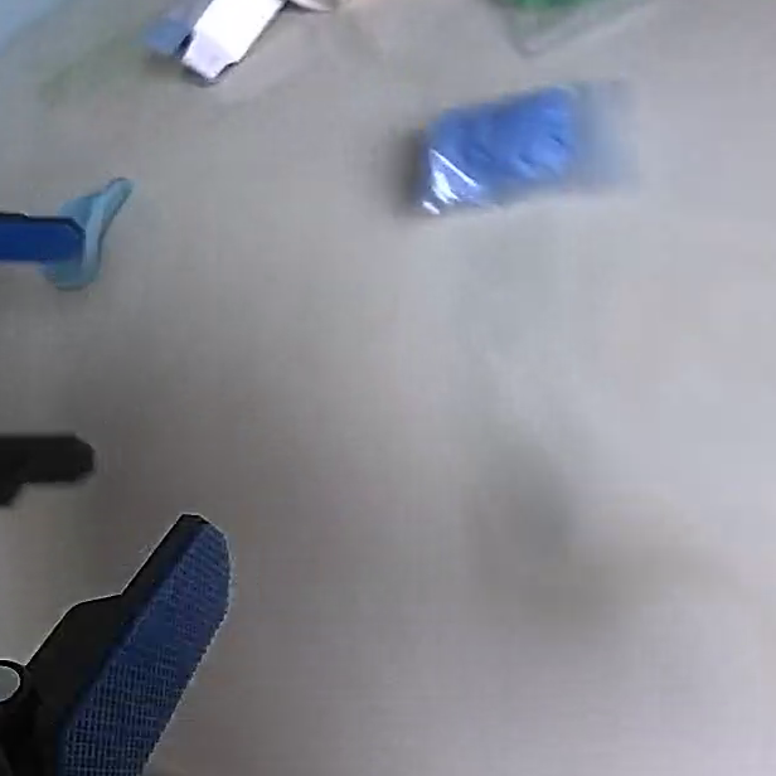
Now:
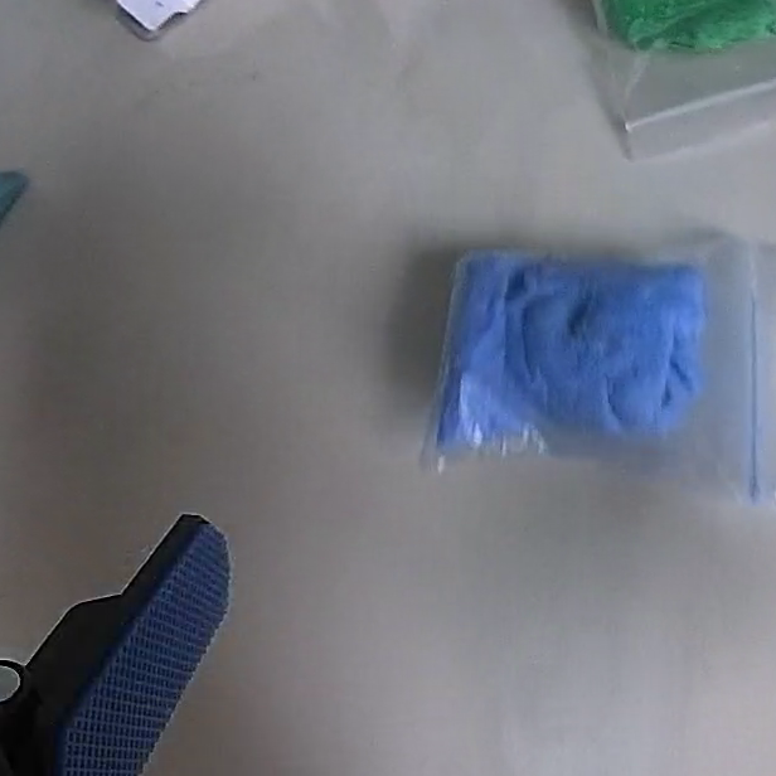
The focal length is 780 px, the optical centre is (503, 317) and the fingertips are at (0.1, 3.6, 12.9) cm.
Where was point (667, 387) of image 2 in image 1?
[551, 146]
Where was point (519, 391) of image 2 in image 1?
[470, 163]
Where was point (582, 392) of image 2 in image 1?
[503, 154]
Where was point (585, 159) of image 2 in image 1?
[500, 69]
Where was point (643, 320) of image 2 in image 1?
[530, 113]
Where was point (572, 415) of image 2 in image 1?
[499, 164]
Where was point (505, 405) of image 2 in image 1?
[464, 172]
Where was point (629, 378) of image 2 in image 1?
[527, 142]
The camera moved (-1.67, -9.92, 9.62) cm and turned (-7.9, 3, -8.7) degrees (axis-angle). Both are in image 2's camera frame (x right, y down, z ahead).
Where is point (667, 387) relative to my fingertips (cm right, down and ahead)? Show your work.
In image 1: (551, 146)
Lens distortion: small
Corrected for the turn = (551, 146) rotated by (7.9, -3, 8.7) degrees = (546, 37)
Disparity in y = 37 - 387 = -350 px
Pixels from centre = 37 - 317 = -280 px
Depth = (focal length * move down - pixels from centre * move ahead) / disparity = (780 * (-9.92) - (-280) * 9.62) / (-350) = (-7737.6 - (-2693.6)) / (-350) = -5044 / (-350) = 14.4 cm
Right of the camera = (x - centre x) * depth / focal length = (667 - 503) * 14.4 / 780 = 3.0 cm
Down from the camera = (y - centre y) * depth / focal length = (387 - 317) * 14.4 / 780 = 1.3 cm
Offset = (right, down, depth) - fingertips = (3.0, 1.3, 14.4) - (0.1, 3.6, 12.9) = (2.9, -2.3, 1.5) cm
Between the fingers? no
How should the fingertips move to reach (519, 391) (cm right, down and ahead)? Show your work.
In image 1: (470, 163)
Lens distortion: small
Corrected for the turn = (470, 163) rotated by (7.9, -3, 8.7) degrees = (460, 41)
Disparity in y = 41 - 391 = -350 px
Pixels from centre = 41 - 317 = -276 px
Depth = (focal length * move down - pixels from centre * move ahead) / disparity = (780 * (-9.92) - (-276) * 9.62) / (-350) = (-7737.6 - (-2655.12)) / (-350) = -5082.48 / (-350) = 14.5 cm
Right of the camera = (x - centre x) * depth / focal length = (519 - 503) * 14.5 / 780 = 0.3 cm
Down from the camera = (y - centre y) * depth / focal length = (391 - 317) * 14.5 / 780 = 1.4 cm
Offset = (right, down, depth) - fingertips = (0.3, 1.4, 14.5) - (0.1, 3.6, 12.9) = (0.2, -2.2, 1.6) cm
Between the fingers? no
